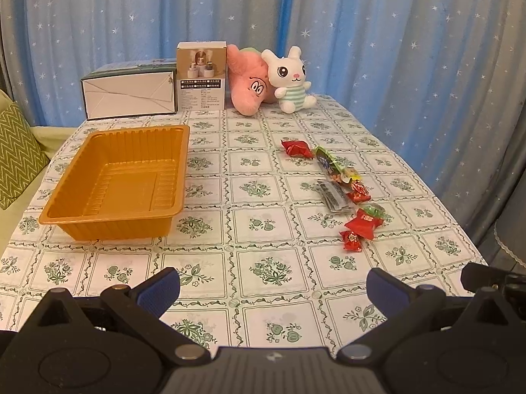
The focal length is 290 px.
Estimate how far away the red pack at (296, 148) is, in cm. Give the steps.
True span ≈ 5.7 cm
Endpoints: (283, 147), (310, 150)
Span in the image = √((310 - 283)² + (150 - 147)²) = 27 px
Distance = focal length · true span / span in the image = 290 · 5.7 / 27 = 61.2 cm
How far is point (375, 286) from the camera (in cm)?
12.1
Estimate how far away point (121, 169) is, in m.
0.500
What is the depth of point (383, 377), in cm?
5.0
